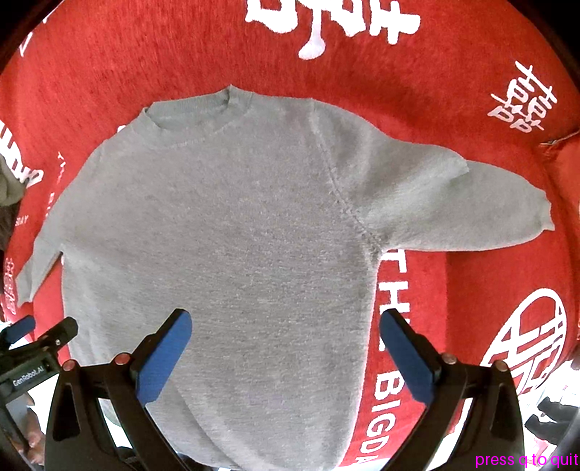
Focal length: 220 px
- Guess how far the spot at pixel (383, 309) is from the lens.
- Approximately 18.4 centimetres.
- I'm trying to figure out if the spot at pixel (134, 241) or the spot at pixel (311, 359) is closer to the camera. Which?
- The spot at pixel (311, 359), I think.
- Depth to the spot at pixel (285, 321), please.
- I'd say 17.9 centimetres.
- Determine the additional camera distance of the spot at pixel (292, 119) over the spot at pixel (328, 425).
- It's 6.5 centimetres farther away.
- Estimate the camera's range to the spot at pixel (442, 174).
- I'd say 19.1 centimetres.
